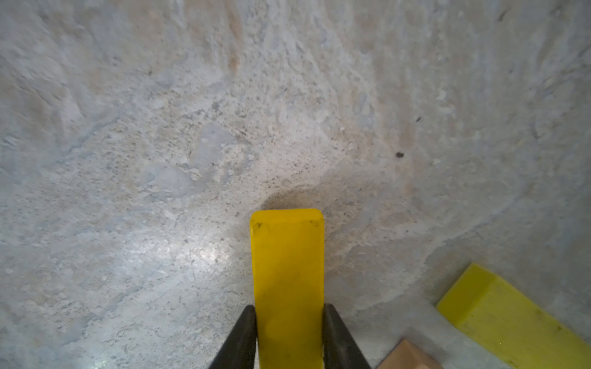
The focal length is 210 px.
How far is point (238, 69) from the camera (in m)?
0.090
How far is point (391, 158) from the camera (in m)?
0.097
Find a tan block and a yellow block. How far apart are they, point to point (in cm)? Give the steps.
Tan block: pixel (407, 356), depth: about 10.5 cm
Yellow block: pixel (286, 232), depth: about 7.8 cm
Gap in the image plane: about 8.8 cm
Depth gap = 10.5 - 7.8 = 2.7 cm
Straight-line distance = sqrt(gap in the image plane^2 + depth gap^2) = sqrt(8.8^2 + 2.7^2) = 9.2 cm
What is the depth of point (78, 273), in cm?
10.5
